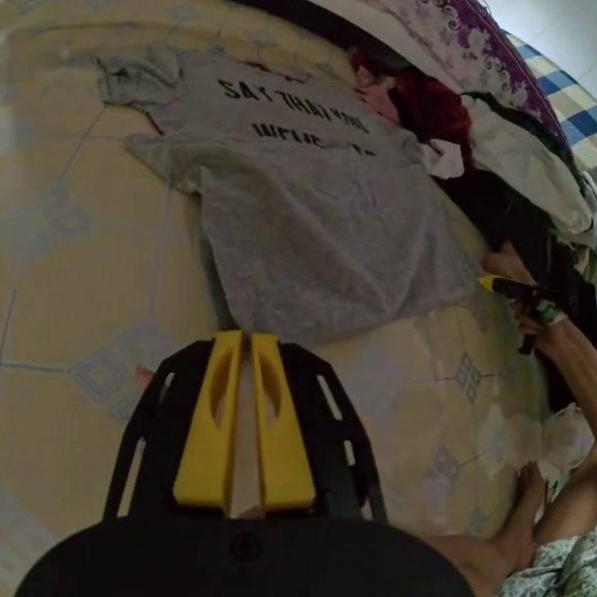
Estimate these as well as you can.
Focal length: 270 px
Which lies at a shorter distance from the camera: the point at [205, 282] or the point at [235, 104]? Use a full sentence.

The nearer to the camera, of the point at [205, 282] and the point at [235, 104], is the point at [205, 282].

Which lies at a shorter distance from the camera: the point at [56, 422] or the point at [207, 286]? Use a full sentence.

The nearer to the camera, of the point at [56, 422] and the point at [207, 286], is the point at [56, 422].

Which lies at a shorter distance from the camera: the point at [50, 360] or the point at [221, 298]? Use a full sentence.

The nearer to the camera, of the point at [50, 360] and the point at [221, 298], is the point at [50, 360].

